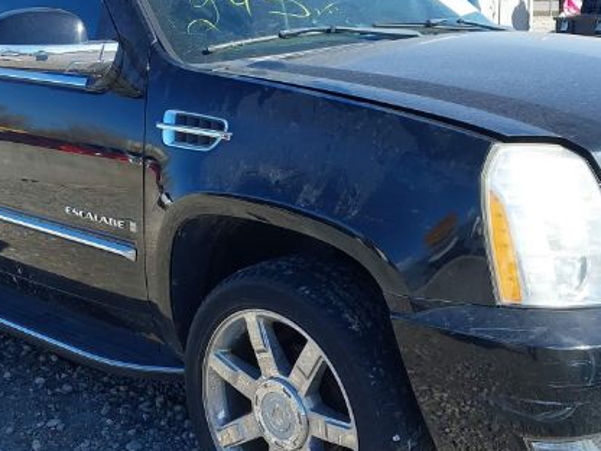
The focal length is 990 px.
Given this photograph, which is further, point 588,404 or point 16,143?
point 16,143

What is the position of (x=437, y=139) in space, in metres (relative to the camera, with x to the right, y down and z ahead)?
(0.34, -0.21, 2.44)

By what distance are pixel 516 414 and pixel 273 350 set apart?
77 centimetres

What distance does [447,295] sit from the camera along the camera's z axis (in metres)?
2.40

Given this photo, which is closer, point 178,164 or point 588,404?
point 588,404

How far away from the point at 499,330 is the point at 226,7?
1664 mm

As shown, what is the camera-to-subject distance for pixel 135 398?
4.08m

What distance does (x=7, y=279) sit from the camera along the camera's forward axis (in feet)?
13.1

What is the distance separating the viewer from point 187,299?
323 cm

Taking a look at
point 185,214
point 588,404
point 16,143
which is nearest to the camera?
point 588,404

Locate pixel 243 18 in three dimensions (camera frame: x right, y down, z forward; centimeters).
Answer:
(-20, -72, 344)

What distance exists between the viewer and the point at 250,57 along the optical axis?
10.5ft

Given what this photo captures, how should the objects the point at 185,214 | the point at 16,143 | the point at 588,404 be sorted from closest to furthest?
the point at 588,404
the point at 185,214
the point at 16,143

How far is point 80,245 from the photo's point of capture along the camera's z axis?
348 centimetres

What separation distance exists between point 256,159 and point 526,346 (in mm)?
940

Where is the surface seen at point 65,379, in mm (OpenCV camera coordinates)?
(-1029, 674, 4303)

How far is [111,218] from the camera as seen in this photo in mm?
3314

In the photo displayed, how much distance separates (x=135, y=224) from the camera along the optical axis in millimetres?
3230

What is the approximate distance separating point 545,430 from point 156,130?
1.49m

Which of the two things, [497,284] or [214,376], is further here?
[214,376]

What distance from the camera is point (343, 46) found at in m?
3.35

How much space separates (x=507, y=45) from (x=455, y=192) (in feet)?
3.96

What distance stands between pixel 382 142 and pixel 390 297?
395 millimetres
